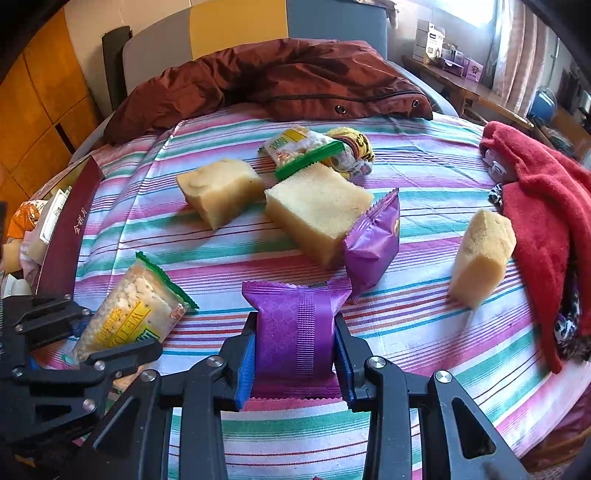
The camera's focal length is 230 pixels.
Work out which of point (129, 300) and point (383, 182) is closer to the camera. Point (129, 300)
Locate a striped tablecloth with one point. (424, 321)
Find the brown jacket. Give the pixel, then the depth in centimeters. (280, 88), 27 cm
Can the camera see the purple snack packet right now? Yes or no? Yes
